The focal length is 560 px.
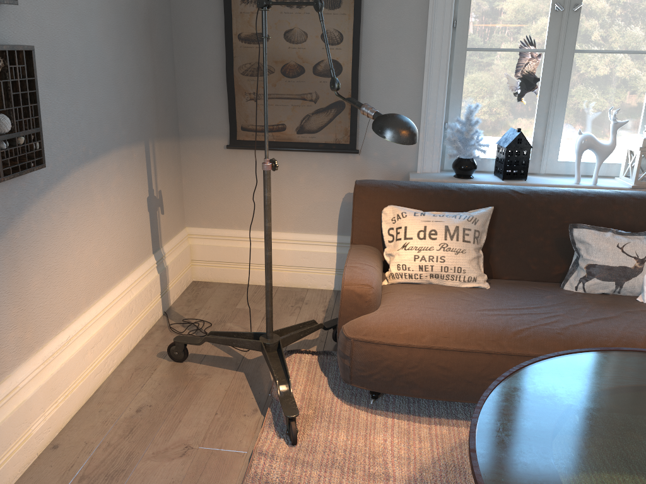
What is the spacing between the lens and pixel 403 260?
101 inches

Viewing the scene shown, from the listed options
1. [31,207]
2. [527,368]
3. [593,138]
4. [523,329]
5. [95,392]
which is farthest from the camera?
[593,138]

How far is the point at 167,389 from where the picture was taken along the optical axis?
2497 millimetres

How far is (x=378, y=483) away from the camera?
1.96 m

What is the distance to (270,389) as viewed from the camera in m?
2.51

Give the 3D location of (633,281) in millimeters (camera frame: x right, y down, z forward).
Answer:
(1355, 188, 2440)

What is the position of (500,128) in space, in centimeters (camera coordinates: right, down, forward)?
(101, -62, 319)

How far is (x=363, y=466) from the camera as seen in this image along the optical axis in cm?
203

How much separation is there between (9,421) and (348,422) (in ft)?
4.02

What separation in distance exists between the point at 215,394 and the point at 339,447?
655 mm

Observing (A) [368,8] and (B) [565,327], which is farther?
(A) [368,8]

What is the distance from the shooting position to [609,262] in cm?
243

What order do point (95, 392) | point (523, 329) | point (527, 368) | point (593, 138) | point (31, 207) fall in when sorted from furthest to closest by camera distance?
point (593, 138) → point (95, 392) → point (523, 329) → point (31, 207) → point (527, 368)

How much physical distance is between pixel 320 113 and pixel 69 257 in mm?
1592

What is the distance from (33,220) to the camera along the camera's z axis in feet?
6.69

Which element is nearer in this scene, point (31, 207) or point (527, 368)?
point (527, 368)

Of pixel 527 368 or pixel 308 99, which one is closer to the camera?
pixel 527 368

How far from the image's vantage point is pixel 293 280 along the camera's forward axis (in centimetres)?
356

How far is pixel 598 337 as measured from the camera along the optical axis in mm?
2139

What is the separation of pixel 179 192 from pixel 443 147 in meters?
1.62

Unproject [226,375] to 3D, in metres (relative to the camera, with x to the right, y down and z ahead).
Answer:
(-0.45, 0.64, 2.61)

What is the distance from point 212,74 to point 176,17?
365 mm

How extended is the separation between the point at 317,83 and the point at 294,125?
0.27m
